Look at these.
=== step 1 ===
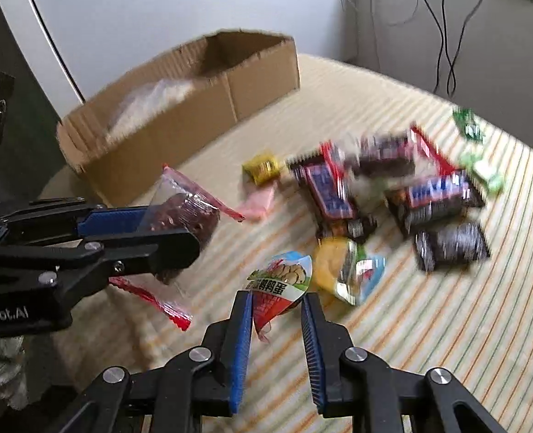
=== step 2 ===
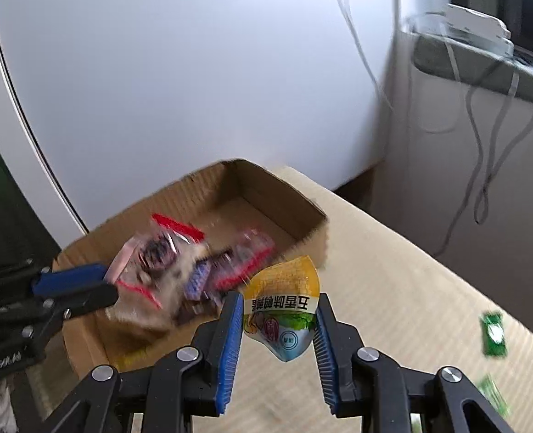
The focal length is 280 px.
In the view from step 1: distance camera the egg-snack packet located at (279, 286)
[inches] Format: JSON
{"estimate_in": 4.4}

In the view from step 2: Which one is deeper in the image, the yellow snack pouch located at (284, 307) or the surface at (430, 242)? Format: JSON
{"estimate": "surface at (430, 242)"}

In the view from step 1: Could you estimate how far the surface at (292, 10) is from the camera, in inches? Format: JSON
{"estimate_in": 17.5}

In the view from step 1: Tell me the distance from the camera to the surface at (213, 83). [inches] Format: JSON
{"estimate_in": 8.8}

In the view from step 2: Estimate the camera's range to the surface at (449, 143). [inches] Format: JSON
{"estimate_in": 18.5}

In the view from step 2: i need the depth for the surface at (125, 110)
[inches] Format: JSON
{"estimate_in": 10.5}

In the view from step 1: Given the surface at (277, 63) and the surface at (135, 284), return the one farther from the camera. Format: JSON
{"estimate": "surface at (277, 63)"}

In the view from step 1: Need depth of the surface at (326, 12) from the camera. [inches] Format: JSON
{"estimate_in": 19.4}

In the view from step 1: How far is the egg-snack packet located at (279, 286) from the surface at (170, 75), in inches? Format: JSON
{"estimate_in": 14.0}

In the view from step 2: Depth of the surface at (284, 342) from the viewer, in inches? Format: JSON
{"estimate_in": 3.9}

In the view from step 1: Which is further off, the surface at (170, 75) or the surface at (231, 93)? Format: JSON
{"estimate": "surface at (170, 75)"}

